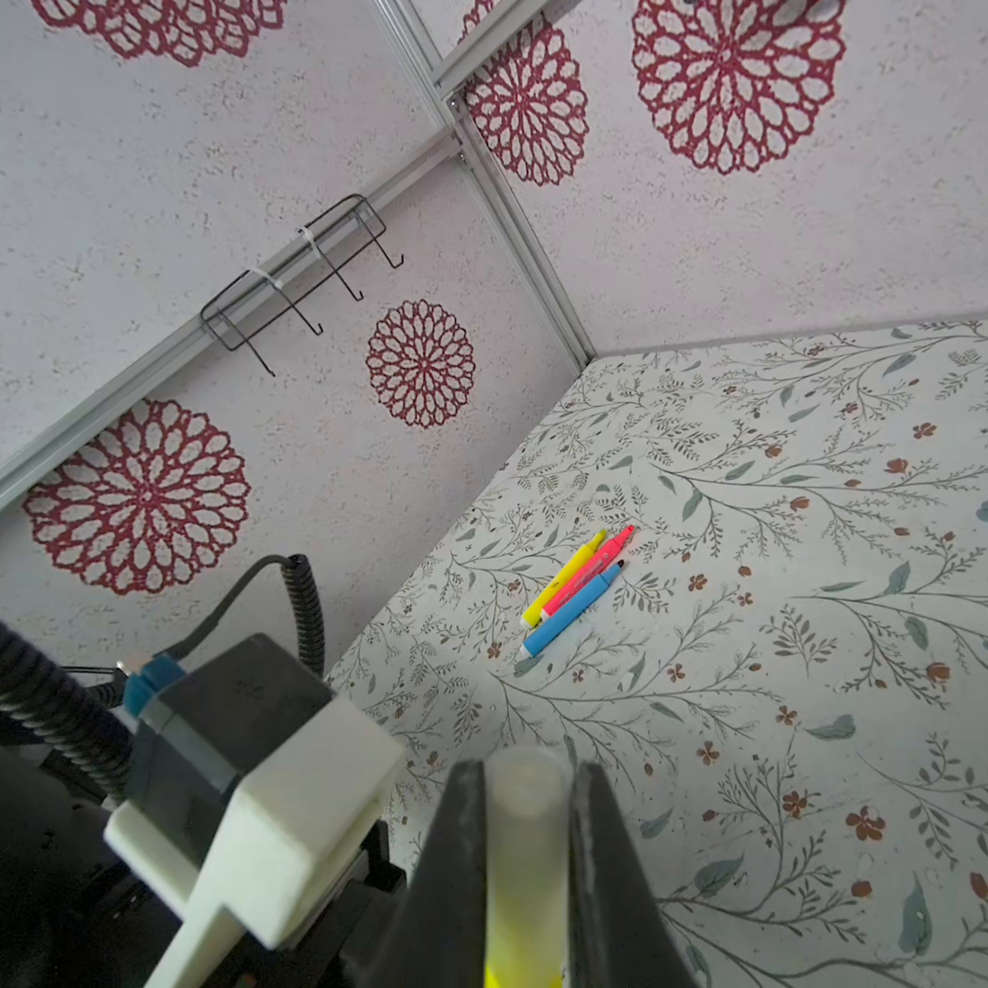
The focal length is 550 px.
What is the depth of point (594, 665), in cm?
46.3
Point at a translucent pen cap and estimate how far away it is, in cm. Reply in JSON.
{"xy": [524, 837], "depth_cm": 7.7}
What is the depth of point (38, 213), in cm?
54.5
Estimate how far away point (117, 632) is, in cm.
61.7
